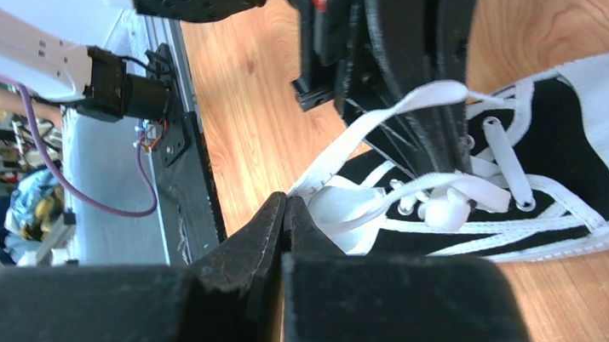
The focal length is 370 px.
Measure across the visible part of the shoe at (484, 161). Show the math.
Actual size ≈ 9.3 cm
Edges: (473, 93), (501, 261)
Apparent size = √((501 − 473)² + (261 − 93)²) = 170 px
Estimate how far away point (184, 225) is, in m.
0.493
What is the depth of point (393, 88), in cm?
15.0
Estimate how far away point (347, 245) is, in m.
0.218
